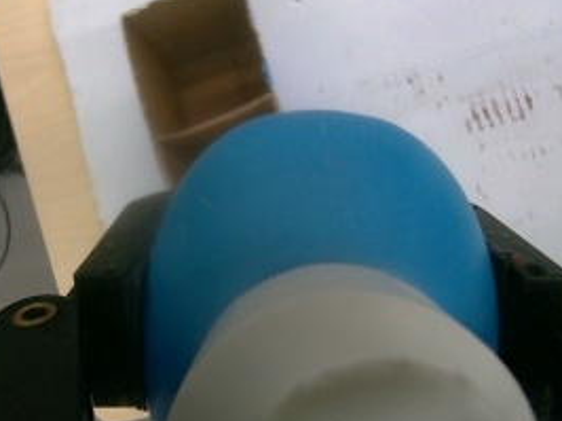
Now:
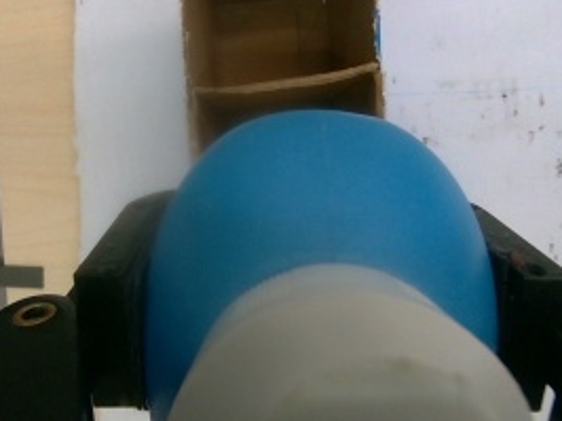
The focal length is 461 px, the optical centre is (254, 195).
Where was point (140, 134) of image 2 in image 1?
[140, 177]
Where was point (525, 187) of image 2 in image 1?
[444, 147]
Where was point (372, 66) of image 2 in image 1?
[268, 96]
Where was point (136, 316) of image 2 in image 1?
on the gripper
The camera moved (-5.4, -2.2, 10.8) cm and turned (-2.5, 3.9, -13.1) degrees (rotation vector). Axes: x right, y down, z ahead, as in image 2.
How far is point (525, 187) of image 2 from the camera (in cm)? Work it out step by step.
Same point in image 1: (444, 147)
Lens distortion: small
Corrected for the turn = (444, 147) rotated by (2.5, -3.9, 13.1) degrees = (417, 168)
Shift in x = 417 - 525 = -108 px
Pixels from centre = 417 - 254 = 163 px
Depth = (focal length * move right - pixels from centre * move ahead) / shift = (461 * (-5.4) - 163 * 10.8) / (-108) = (-2489.4 - 1760.4) / (-108) = -4249.8 / (-108) = 39.4 cm
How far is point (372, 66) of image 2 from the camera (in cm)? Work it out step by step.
Same point in image 1: (268, 96)
Lens distortion: small
Corrected for the turn = (268, 96) rotated by (2.5, -3.9, 13.1) degrees = (261, 77)
Shift in x = 261 - 372 = -111 px
Pixels from centre = 261 - 254 = 7 px
Depth = (focal length * move right - pixels from centre * move ahead) / shift = (461 * (-5.4) - 7 * 10.8) / (-111) = (-2489.4 - 75.6) / (-111) = -2565 / (-111) = 23.1 cm
